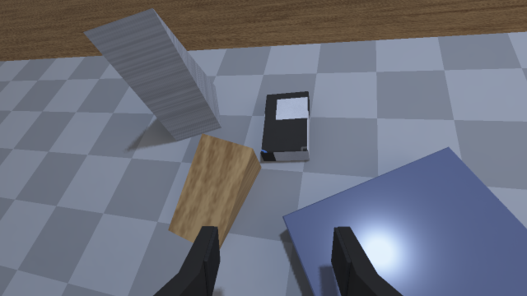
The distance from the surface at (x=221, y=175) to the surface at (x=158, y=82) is 0.083m.
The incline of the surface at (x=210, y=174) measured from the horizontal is 22 degrees.
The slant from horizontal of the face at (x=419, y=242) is 0 degrees.
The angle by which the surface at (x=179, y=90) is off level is 90 degrees.
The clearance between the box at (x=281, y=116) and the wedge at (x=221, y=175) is 0.005m.
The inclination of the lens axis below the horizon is 55 degrees.
